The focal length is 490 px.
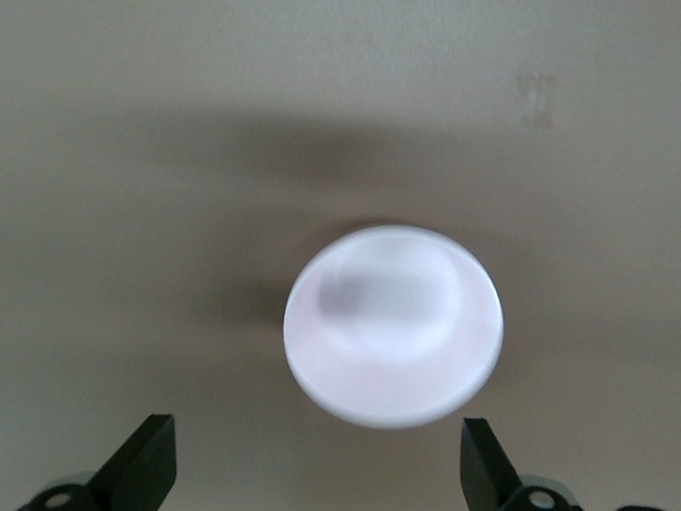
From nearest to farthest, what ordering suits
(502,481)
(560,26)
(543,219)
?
(502,481), (560,26), (543,219)

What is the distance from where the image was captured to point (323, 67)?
25.3 centimetres

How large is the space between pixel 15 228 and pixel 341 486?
267 millimetres

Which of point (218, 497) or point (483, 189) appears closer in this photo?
point (483, 189)

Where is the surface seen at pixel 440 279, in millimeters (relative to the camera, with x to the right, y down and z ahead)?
(59, 14, 288)

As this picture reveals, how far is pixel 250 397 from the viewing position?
32.1cm

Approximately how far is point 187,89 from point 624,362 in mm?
313

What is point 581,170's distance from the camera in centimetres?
26.8

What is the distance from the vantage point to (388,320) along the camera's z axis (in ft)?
0.979

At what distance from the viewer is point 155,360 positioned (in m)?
0.313

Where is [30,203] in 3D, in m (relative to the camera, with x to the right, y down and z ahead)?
(-0.179, -0.030, 0.281)

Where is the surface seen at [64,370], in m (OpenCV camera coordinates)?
(-0.178, 0.074, 0.317)

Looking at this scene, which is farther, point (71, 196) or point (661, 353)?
point (661, 353)

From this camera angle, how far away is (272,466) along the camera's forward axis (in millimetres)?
338

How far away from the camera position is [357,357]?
302 mm

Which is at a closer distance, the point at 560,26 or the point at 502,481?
the point at 502,481

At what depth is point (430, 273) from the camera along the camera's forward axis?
0.287 metres

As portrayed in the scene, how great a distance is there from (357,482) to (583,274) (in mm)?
206

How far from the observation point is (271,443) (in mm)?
333

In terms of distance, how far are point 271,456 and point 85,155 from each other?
0.225 m

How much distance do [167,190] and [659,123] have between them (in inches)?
10.88

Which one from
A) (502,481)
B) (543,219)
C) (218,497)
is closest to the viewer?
(502,481)

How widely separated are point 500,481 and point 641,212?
22.6cm
